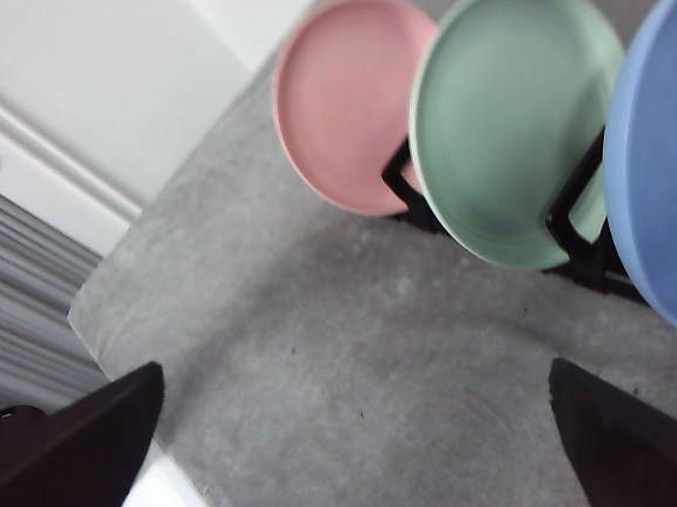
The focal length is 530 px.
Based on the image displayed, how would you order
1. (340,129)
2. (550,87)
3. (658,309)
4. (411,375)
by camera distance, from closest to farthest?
(658,309) < (550,87) < (411,375) < (340,129)

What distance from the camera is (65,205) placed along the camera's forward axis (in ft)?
4.838

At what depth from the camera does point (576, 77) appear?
390 mm

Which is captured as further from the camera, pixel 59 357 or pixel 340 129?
pixel 59 357

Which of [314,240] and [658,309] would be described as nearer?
[658,309]

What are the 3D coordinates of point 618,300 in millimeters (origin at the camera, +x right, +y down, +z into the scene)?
(197, 33, 369)

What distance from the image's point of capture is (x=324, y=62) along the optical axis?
48.8 cm

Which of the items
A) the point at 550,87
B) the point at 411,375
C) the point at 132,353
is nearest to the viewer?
the point at 550,87

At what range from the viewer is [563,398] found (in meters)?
0.113

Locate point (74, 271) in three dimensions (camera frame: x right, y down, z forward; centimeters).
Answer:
(-74.0, 4.9, 152.7)

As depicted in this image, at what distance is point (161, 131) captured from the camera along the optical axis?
157.1cm

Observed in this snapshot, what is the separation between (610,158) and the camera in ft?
0.770

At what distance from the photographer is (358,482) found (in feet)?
1.322

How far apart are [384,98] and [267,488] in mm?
372

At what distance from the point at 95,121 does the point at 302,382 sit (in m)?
1.239

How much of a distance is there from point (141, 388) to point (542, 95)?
358mm

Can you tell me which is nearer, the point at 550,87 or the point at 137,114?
the point at 550,87

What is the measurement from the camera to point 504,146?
0.375m

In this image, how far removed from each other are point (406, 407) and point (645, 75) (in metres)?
0.280

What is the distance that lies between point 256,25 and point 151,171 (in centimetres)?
52.0

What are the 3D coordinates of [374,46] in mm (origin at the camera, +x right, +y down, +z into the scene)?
(35, -197, 504)

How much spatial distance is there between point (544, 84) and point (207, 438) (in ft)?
1.434

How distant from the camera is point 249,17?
1.418 m
